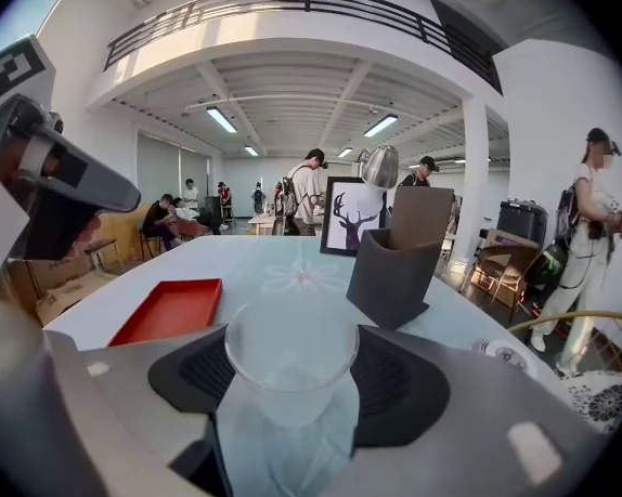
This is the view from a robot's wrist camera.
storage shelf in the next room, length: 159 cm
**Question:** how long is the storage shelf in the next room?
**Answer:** 159 cm

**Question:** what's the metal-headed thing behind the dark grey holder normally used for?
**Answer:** Lighting up a desk or table

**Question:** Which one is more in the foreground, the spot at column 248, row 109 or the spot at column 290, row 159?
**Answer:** I'd say the spot at column 248, row 109.

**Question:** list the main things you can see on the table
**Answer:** A clear cup in the gripper, a red tray, a dark grey holder, a framed deer picture and a lamp with a metal head.

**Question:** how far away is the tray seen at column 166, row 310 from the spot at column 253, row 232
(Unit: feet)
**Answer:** Approximately 10.8 feet.

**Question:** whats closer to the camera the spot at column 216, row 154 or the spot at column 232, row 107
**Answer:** The spot at column 232, row 107 is closer.

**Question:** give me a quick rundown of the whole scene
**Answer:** A gripper is holding a clear cup over a pale table with a few household items on it. Behind the table is a large white room with ceiling lights and a railing up above. Several people are standing or sitting around, some of them wearing caps.

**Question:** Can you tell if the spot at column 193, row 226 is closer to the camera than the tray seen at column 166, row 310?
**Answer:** no

